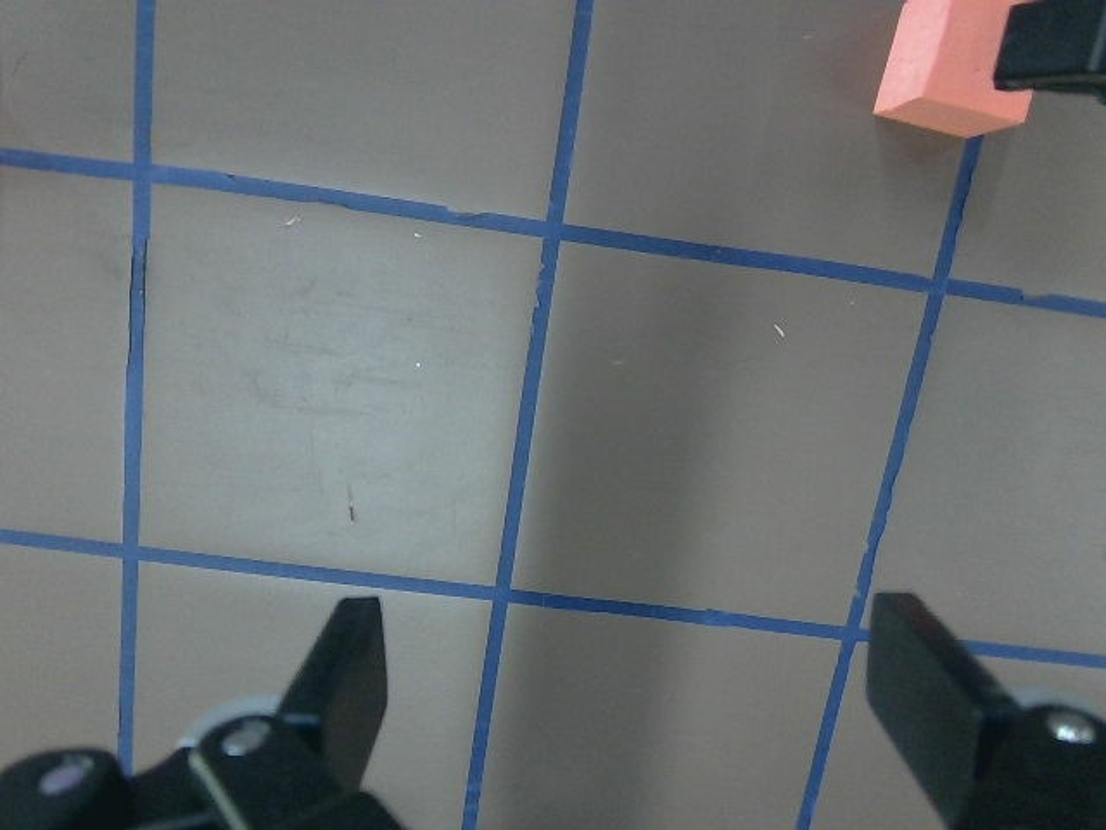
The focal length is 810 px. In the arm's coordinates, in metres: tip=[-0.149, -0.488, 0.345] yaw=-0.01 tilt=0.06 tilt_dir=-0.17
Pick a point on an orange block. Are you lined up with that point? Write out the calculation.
Orange block: pixel (939, 87)
Where the gripper would land: (565, 354)
Gap right in the image ≈ 0.194 m
Gap up in the image ≈ 0.143 m
Image right, in the arm's axes = (cos(yaw), sin(yaw)) = (cos(-0.01), sin(-0.01)) = (1.000, -0.010)
Image up, in the arm's axes = (-sin(yaw), cos(yaw)) = (0.010, 1.000)
Move = gap right × image right + gap up × image up = 0.194 × (1.000, -0.010) + 0.143 × (0.010, 1.000) = (0.195, 0.141) m
Target = tip + move = (-0.149, -0.488) + (0.195, 0.141) = (0.046, -0.347) m
Distance to move = √(0.195² + 0.141²) = 0.241 m
Lined up (within 0.02 m)? 0.241 ≥ 0.02, so no
